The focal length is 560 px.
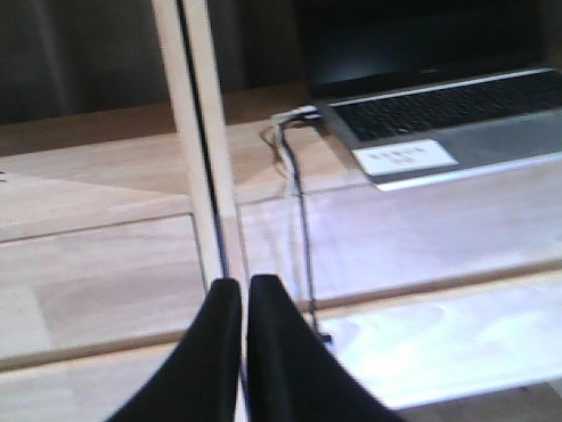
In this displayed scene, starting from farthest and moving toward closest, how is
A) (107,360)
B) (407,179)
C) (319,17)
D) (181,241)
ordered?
(319,17) > (107,360) > (181,241) > (407,179)

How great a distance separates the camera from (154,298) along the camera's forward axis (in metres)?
0.58

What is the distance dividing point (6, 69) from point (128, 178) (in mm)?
372

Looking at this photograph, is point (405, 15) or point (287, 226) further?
point (405, 15)

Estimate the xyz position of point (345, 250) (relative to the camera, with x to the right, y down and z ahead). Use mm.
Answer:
(68, 41, 603)

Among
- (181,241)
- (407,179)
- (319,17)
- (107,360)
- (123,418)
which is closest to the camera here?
(123,418)

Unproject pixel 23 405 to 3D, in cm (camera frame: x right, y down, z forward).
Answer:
(-28.1, 21.2, 61.8)

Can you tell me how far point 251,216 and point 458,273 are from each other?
0.25 m

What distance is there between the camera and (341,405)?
0.07 metres

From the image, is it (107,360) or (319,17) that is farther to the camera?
(319,17)

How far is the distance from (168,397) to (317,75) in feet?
2.16

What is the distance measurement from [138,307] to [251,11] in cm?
46.7

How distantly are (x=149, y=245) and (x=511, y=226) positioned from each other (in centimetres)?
38.3

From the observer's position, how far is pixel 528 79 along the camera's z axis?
27.15 inches

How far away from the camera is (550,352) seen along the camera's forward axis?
2.364 feet

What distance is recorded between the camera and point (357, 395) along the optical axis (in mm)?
77

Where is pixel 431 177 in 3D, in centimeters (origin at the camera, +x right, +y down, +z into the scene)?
(13.4, -3.0, 51.4)

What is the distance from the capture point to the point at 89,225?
53.1cm

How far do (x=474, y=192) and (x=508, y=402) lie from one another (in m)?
0.70

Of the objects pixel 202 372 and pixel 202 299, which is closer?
pixel 202 372

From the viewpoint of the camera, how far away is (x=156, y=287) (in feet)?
1.90

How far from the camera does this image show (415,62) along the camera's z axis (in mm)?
716

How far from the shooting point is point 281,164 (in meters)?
0.58
